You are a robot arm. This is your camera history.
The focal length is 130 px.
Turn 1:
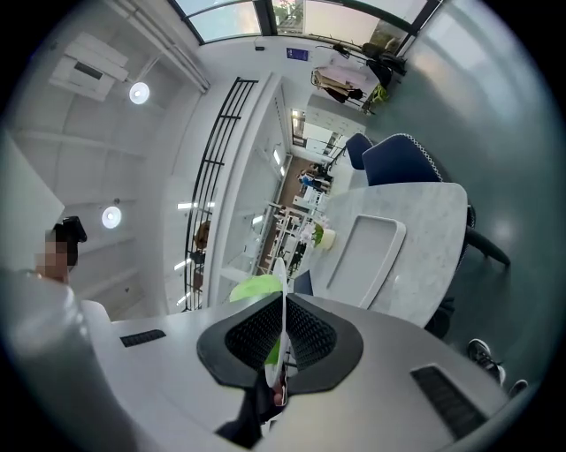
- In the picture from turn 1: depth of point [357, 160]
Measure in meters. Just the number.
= 0.82
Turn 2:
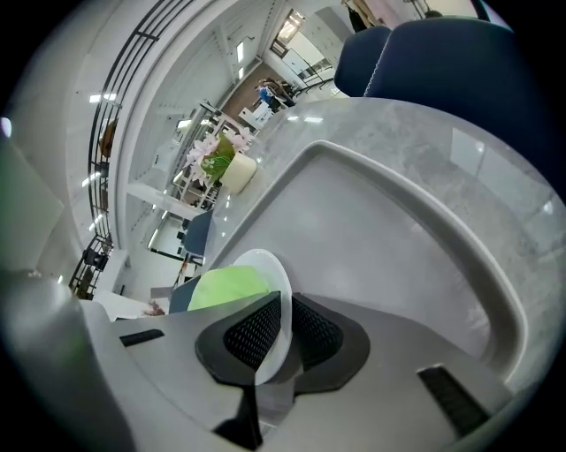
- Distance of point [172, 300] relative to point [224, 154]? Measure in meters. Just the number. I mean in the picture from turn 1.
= 6.62
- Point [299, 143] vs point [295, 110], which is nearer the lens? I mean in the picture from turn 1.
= point [295, 110]
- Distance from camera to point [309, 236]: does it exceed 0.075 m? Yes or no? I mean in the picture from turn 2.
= Yes.
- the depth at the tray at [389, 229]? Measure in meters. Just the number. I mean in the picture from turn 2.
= 0.08
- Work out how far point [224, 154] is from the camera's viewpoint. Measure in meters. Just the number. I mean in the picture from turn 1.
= 2.91
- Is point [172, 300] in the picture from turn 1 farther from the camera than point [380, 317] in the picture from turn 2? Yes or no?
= Yes.
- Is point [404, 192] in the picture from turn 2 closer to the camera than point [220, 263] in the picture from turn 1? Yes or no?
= Yes.
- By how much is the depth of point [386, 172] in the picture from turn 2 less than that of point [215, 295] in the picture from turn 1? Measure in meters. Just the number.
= 3.43
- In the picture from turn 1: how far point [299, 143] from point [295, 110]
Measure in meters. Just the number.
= 1.65
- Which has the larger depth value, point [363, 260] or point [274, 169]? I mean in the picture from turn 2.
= point [274, 169]
